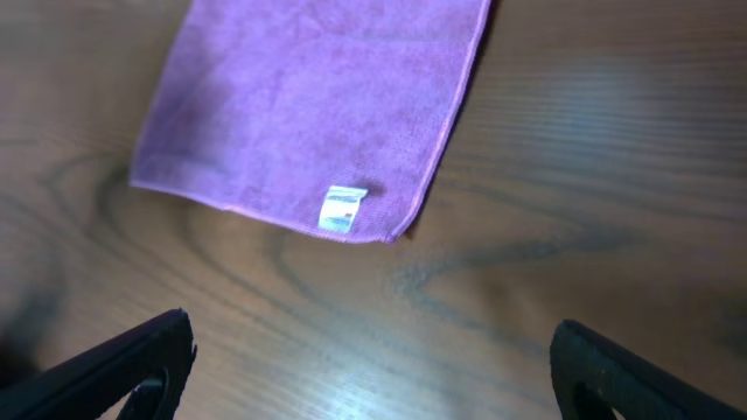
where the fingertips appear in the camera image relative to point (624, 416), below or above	above
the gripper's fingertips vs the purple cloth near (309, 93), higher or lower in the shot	lower
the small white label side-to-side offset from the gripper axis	0.016 m to the left
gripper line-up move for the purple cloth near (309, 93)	0.044 m to the left, 0.034 m up
